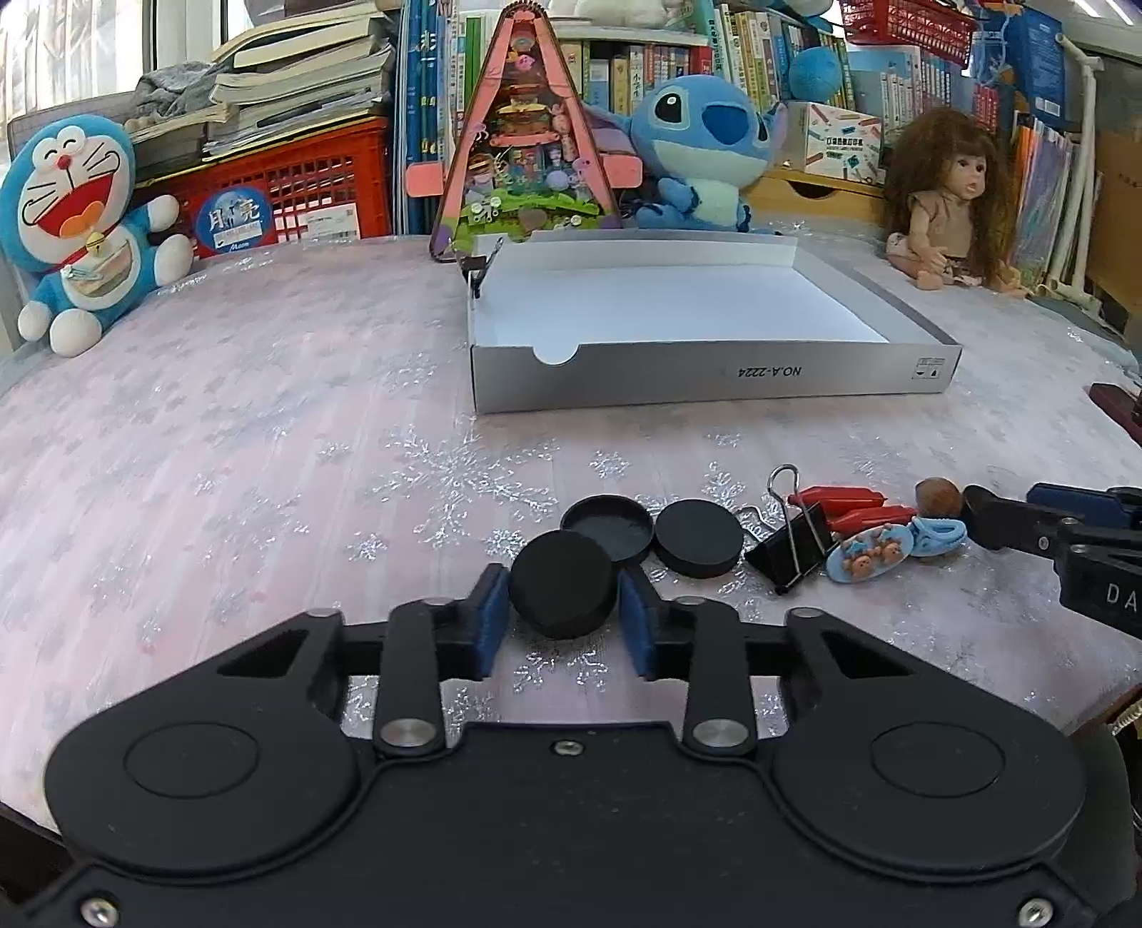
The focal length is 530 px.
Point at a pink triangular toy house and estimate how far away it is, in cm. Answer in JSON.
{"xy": [524, 141], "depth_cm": 42.9}
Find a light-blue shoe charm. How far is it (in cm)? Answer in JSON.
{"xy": [941, 535], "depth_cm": 17.3}
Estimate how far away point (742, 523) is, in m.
0.20
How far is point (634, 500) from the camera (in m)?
0.21
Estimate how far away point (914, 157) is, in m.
0.46
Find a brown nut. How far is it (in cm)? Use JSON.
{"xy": [938, 496], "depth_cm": 19.1}
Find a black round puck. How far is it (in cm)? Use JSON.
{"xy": [563, 592], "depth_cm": 14.5}
